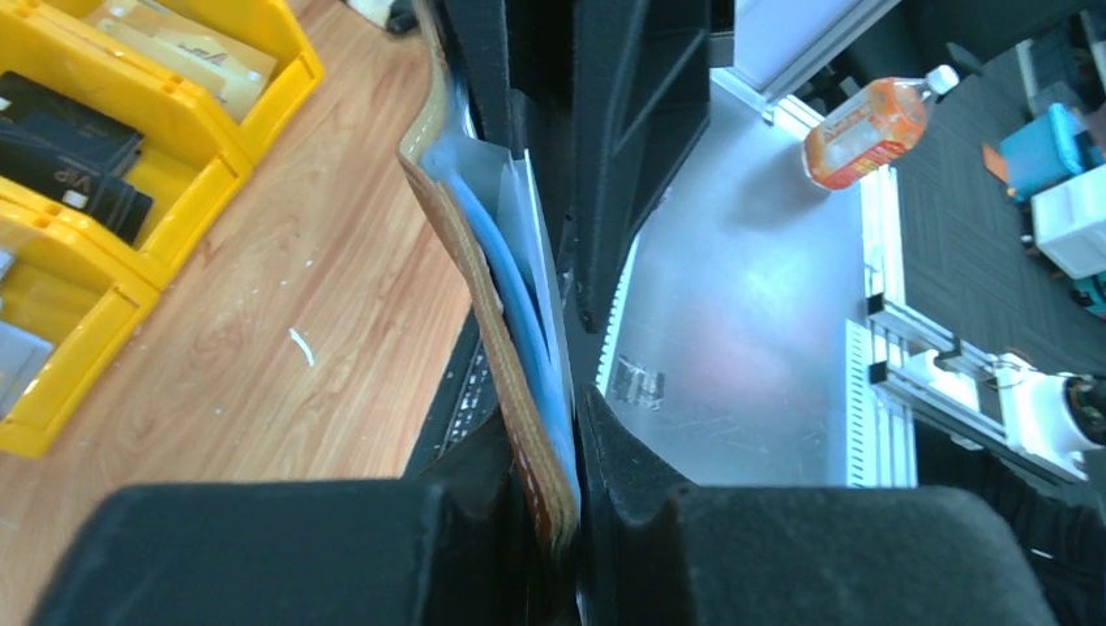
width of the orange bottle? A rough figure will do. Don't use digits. four inches
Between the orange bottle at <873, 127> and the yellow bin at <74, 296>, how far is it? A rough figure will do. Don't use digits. thirty-four inches
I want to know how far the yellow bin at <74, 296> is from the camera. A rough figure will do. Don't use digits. fifteen inches
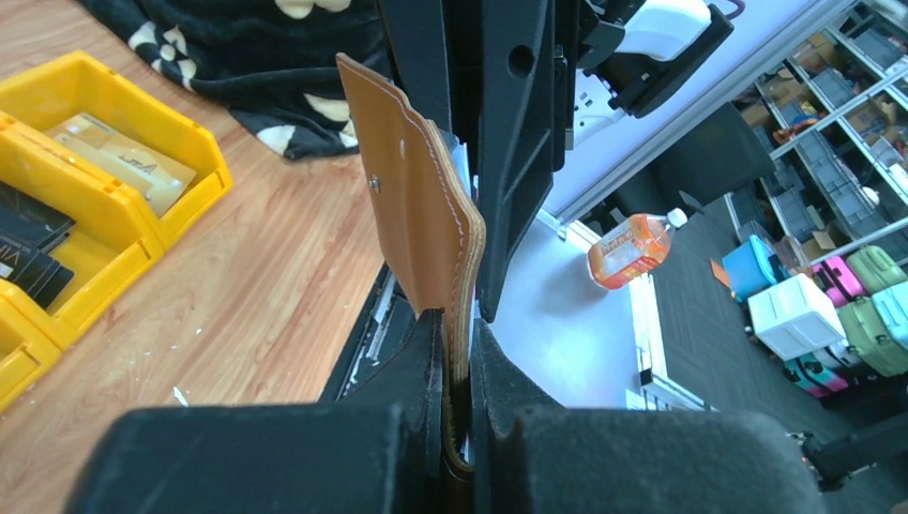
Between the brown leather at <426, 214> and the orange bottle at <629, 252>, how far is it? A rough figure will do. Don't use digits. thirty-one inches
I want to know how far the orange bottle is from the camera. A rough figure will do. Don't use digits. thirty-four inches
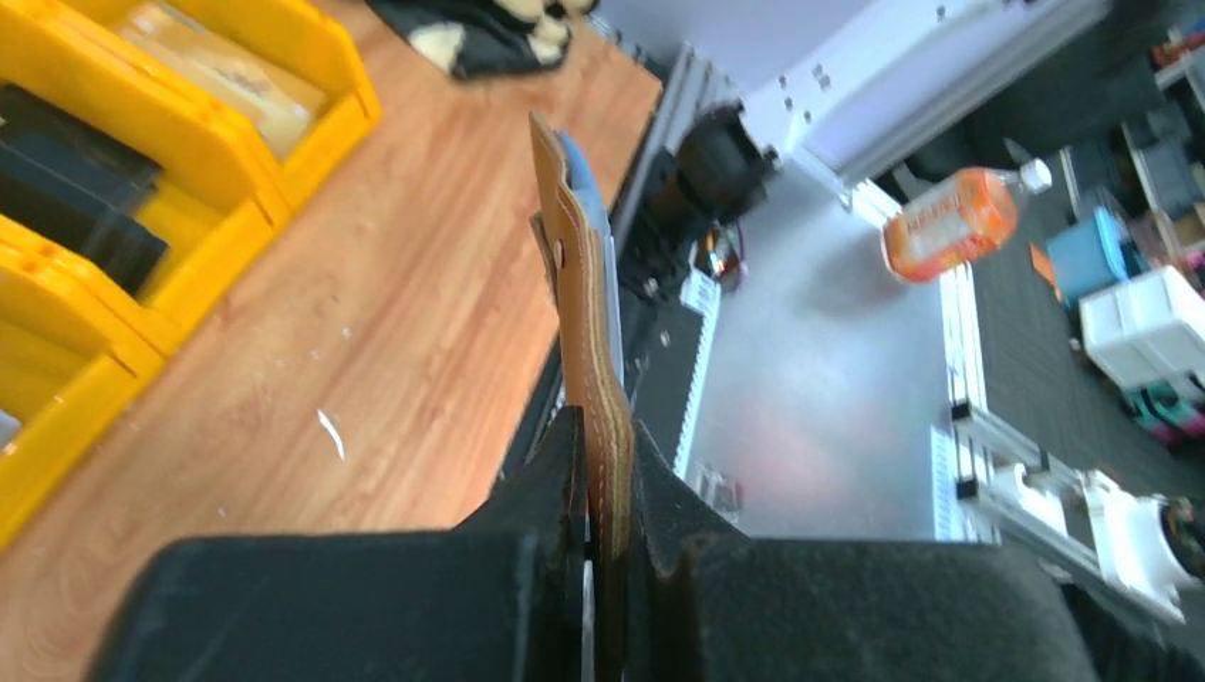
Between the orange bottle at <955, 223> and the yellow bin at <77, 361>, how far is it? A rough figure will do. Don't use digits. thirty-three inches
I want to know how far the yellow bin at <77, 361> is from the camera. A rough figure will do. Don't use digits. thirteen inches
